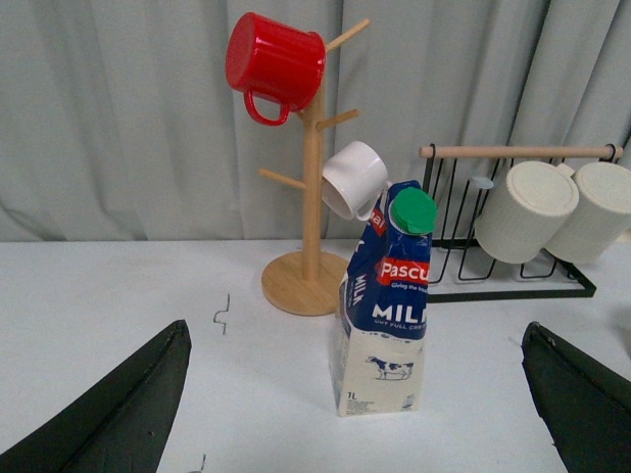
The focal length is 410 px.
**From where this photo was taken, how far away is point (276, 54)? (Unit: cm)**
34.0 centimeters

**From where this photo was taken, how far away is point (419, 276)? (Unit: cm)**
28.0 centimeters

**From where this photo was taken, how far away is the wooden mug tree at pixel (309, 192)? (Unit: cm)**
45.4 centimeters

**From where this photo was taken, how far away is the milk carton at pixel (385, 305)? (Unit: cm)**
28.9 centimeters

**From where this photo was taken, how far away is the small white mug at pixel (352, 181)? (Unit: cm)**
45.6 centimeters

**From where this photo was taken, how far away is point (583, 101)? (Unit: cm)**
52.1 centimeters

